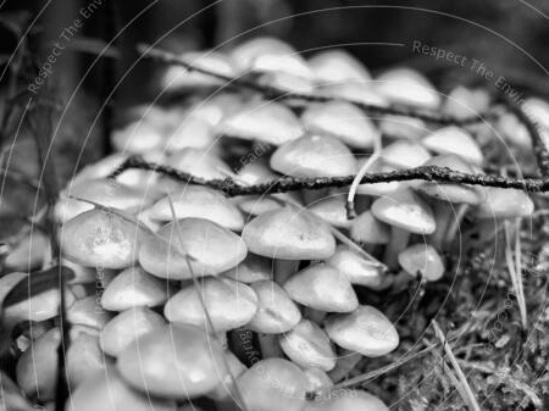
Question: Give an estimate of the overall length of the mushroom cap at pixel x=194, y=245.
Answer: about 34mm

